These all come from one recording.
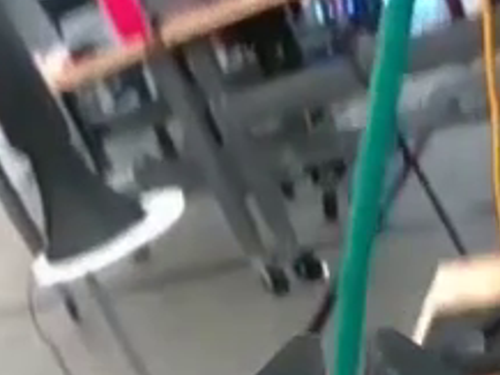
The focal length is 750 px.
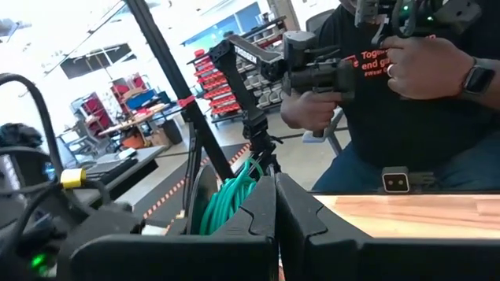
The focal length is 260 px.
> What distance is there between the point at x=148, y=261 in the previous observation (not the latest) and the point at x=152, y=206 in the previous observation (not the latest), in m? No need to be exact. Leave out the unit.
1.9
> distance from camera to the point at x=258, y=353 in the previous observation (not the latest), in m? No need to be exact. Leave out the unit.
2.3
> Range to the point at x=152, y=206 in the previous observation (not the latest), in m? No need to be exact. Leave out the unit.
1.8
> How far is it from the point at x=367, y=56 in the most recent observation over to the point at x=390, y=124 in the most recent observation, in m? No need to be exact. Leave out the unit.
0.2
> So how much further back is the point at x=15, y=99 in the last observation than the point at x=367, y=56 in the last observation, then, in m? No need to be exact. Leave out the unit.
3.5
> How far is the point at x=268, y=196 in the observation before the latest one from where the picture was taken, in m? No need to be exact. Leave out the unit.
2.6
